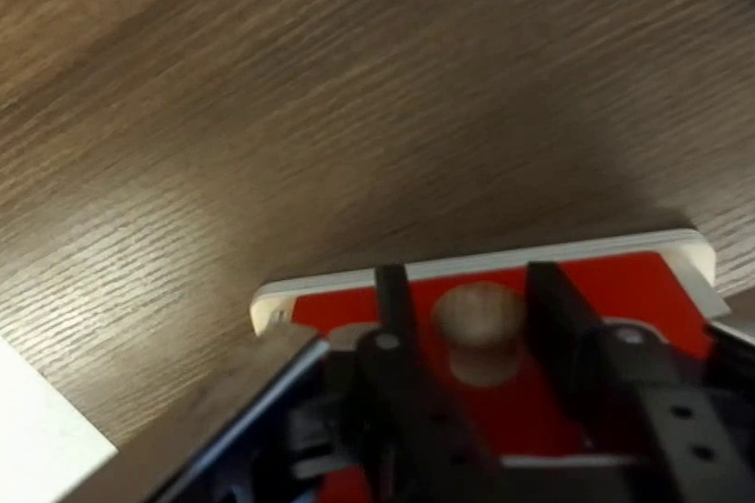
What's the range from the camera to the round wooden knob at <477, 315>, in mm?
170 millimeters
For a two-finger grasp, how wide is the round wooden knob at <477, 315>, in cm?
2.0 centimeters
